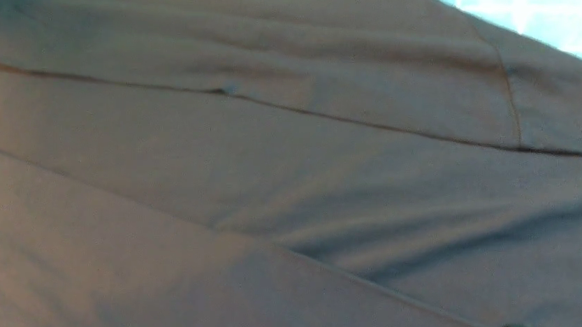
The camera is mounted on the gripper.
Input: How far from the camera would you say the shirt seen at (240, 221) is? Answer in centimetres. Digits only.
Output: 44.5
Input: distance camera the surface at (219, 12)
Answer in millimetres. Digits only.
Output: 573
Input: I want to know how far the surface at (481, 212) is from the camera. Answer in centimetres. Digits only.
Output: 40.9
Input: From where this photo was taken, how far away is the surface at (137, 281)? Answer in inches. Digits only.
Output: 17.1
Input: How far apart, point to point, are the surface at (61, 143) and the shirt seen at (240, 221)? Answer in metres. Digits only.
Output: 0.185
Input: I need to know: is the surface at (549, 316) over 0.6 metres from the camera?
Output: No.
